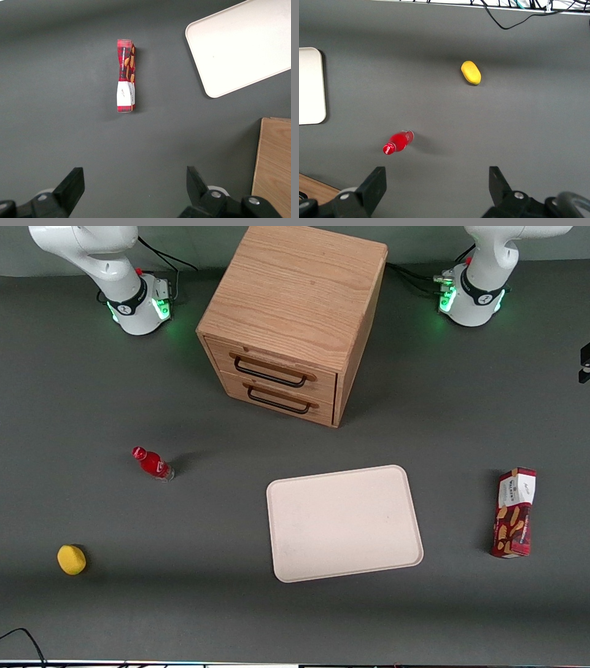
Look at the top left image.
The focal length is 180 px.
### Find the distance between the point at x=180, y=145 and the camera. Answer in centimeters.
In this image, the depth of the point at x=180, y=145 is roughly 64.4 cm.

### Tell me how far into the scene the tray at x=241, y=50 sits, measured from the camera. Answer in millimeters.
Along the camera's viewing axis, the tray at x=241, y=50 is 606 mm out.

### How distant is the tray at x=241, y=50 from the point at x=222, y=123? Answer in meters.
The Euclidean distance from the point at x=222, y=123 to the tray at x=241, y=50 measures 0.261 m.

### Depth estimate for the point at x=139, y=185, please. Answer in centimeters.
The distance between the lens and the point at x=139, y=185 is 66.2 cm.

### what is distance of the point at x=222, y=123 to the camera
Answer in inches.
The depth of the point at x=222, y=123 is 25.0 in.

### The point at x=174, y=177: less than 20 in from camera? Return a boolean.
false

